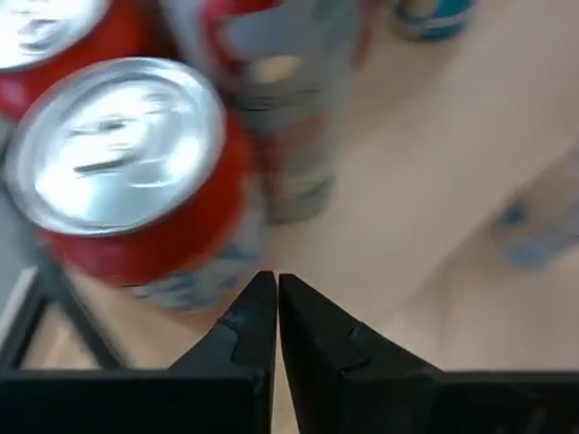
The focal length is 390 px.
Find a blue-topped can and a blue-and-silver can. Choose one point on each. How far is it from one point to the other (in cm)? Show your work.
Blue-topped can: pixel (432, 19), depth ≈ 23.2 cm
Blue-and-silver can: pixel (566, 211), depth ≈ 24.2 cm
Gap across the image ≈ 14.5 cm
Depth gap = 24.2 - 23.2 = 1.0 cm
Total distance = √(gap across the image² + depth gap²) = √(14.5² + 1.0²) = 14.5 cm
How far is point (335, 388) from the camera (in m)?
0.06
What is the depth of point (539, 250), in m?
0.29
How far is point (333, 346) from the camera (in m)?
0.07
